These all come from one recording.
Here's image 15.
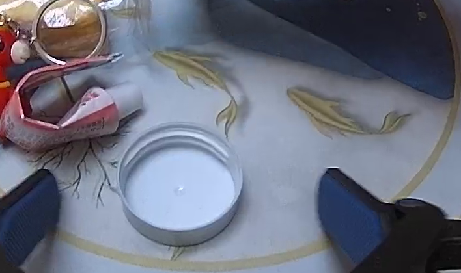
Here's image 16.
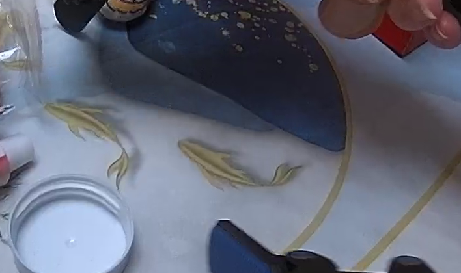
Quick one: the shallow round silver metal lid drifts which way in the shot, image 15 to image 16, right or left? Left.
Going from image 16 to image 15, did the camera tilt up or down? Down.
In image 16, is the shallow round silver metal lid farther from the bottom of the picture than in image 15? No.
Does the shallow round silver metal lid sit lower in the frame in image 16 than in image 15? Yes.
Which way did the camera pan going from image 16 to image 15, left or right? Left.
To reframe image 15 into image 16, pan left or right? Right.
